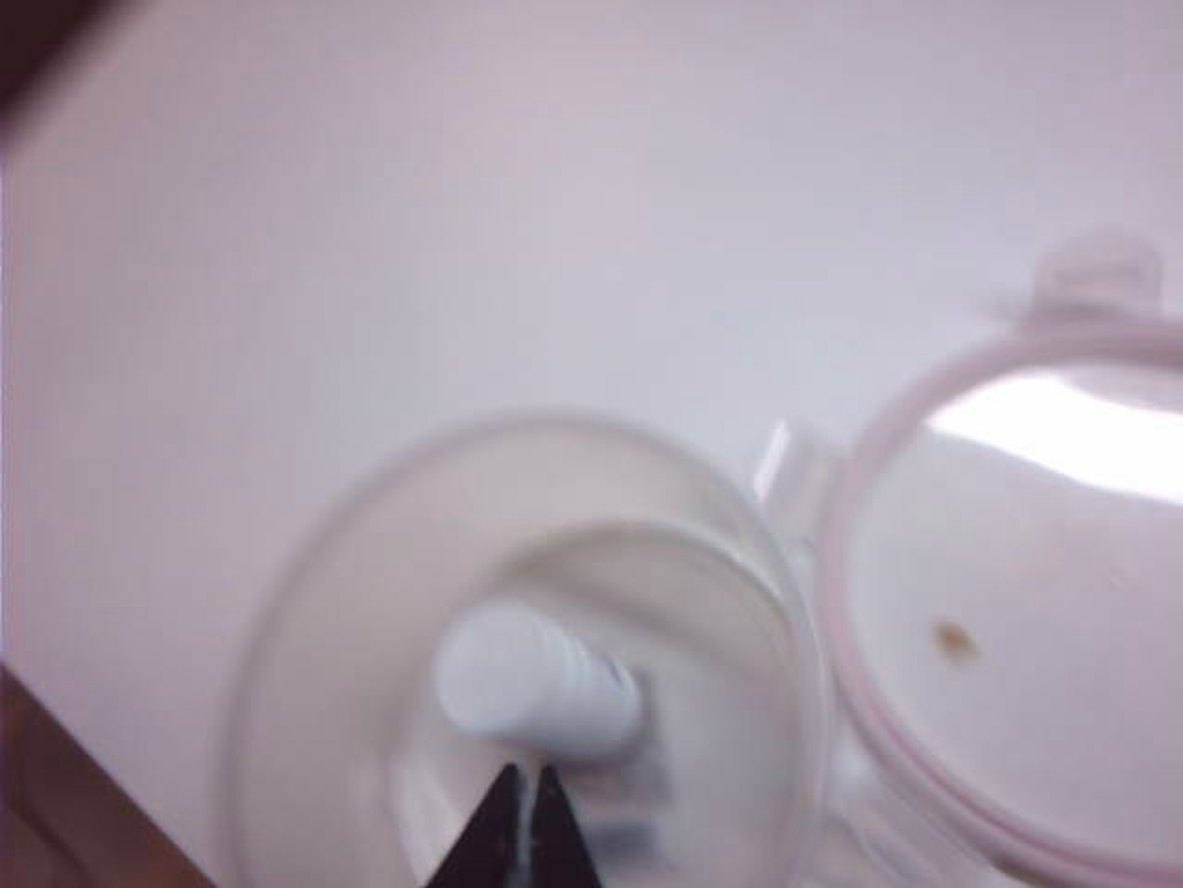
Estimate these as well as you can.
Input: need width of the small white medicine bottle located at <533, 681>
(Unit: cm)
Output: 3.2 cm
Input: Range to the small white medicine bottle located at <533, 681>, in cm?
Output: 19.9 cm
